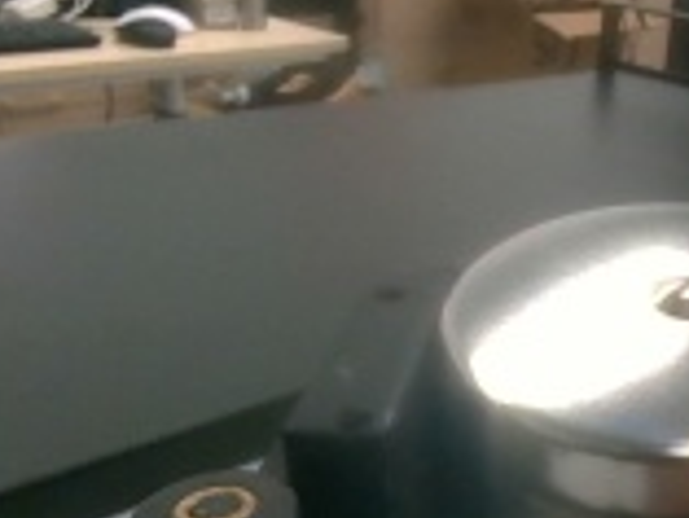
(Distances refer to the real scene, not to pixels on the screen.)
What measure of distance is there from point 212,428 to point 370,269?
0.245 feet

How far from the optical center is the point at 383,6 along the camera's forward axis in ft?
9.48

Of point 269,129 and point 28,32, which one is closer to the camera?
point 269,129

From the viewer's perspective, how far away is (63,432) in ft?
0.57

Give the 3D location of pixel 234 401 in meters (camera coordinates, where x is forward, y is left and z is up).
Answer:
(0.181, 0.019, -0.026)

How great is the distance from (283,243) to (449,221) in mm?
47

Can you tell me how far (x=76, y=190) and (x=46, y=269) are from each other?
0.201ft

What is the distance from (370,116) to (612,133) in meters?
0.10

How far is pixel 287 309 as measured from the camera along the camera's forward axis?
0.22 metres

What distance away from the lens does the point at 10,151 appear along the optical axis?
334 mm

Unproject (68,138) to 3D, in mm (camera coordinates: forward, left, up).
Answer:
(350, 89, 40)

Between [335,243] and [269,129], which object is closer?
[335,243]

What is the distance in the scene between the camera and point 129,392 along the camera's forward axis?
186mm

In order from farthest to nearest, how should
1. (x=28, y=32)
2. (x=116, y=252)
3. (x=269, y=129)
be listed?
1. (x=28, y=32)
2. (x=269, y=129)
3. (x=116, y=252)

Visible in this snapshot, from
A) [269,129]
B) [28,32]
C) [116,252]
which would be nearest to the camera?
[116,252]

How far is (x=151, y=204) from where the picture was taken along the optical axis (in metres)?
0.29

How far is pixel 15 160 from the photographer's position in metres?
0.33

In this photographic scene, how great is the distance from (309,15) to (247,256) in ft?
8.60

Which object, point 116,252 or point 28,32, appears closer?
point 116,252

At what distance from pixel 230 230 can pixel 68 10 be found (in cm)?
144.4

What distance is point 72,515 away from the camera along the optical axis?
0.544 ft

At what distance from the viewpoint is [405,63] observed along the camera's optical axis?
297.4 cm

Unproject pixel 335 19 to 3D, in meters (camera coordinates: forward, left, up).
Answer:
(2.823, 0.010, 0.676)
